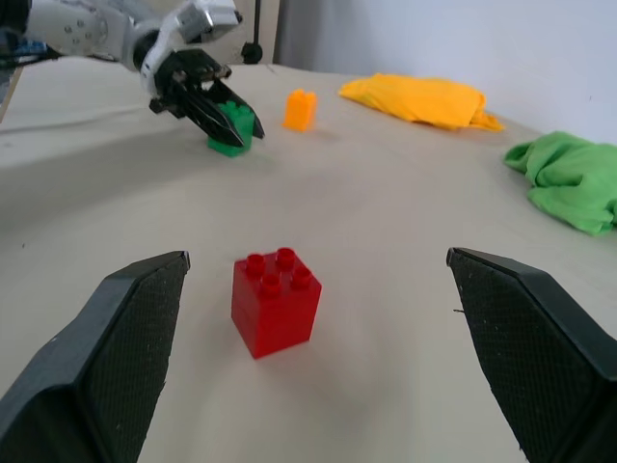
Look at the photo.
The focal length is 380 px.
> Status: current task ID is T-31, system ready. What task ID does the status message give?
T-31
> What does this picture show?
A red studded block sits between two dark gripper fingers on a pale tabletop, with a robot arm holding a green block, an orange block, and yellow and green cloths further back.
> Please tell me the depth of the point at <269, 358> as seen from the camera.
In camera coordinates, the point at <269, 358> has a depth of 18.4 cm.
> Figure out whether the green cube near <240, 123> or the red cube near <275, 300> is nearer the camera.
Between the red cube near <275, 300> and the green cube near <240, 123>, the one that comes first in depth is the red cube.
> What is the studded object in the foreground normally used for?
It is normally used for building things by joining it to other bricks.
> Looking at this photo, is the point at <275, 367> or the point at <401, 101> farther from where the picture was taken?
When the point at <275, 367> and the point at <401, 101> are compared by camera distance, the farther is the point at <401, 101>.
